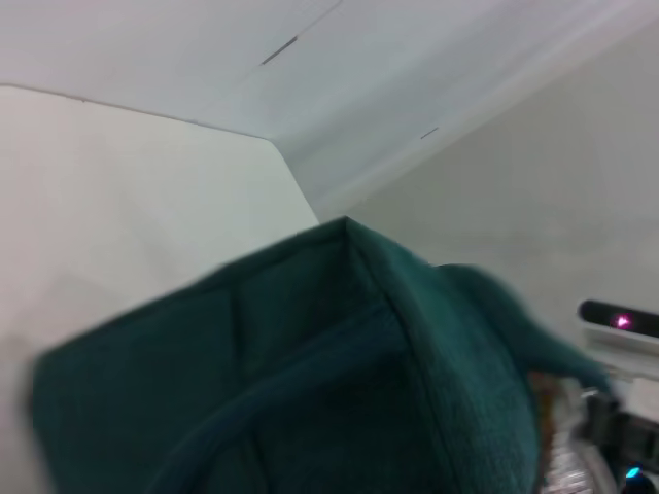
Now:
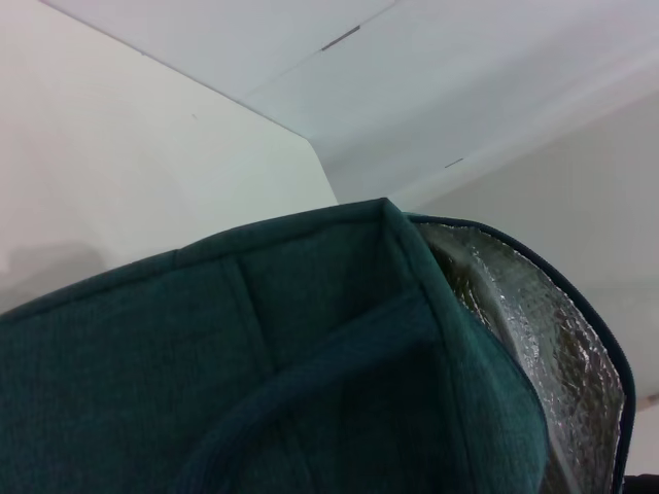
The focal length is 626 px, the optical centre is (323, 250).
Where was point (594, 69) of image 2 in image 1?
[554, 30]
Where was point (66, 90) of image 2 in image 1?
[0, 160]
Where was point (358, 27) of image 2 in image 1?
[295, 38]
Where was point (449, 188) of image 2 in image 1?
[428, 155]
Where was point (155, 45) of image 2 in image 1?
[92, 89]
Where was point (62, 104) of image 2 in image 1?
out of view
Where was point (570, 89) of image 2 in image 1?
[534, 51]
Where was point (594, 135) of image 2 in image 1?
[568, 87]
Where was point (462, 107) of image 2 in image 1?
[423, 86]
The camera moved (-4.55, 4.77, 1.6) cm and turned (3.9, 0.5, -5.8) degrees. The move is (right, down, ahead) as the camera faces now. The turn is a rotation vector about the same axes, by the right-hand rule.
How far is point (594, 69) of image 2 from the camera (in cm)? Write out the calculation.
Match in image 1: (554, 30)
Lens distortion: small
Without the rotation = (554, 30) rotated by (-3.9, -0.5, 5.8) degrees = (562, 101)
Disparity in x = 562 - 594 = -32 px
Pixels from centre = 562 - 323 = 239 px
Depth = (focal length × move right - pixels from centre × move ahead) / disparity = (626 × (-4.55) - 239 × 1.6) / (-32) = (-2848.3 - 382.4) / (-32) = -3230.7 / (-32) = 101.0 cm
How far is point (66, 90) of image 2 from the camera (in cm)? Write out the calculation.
Match in image 1: (0, 160)
Lens distortion: small
Without the rotation = (0, 160) rotated by (-3.9, -0.5, 5.8) degrees = (5, 171)
Disparity in y = 171 - 90 = 81 px
Pixels from centre = 171 - 250 = -79 px
Depth = (focal length × move down - pixels from centre × move ahead) / disparity = (626 × 4.77 - (-79) × 1.6) / 81 = (2986.02 - (-126.4)) / 81 = 3112.42 / 81 = 38.4 cm
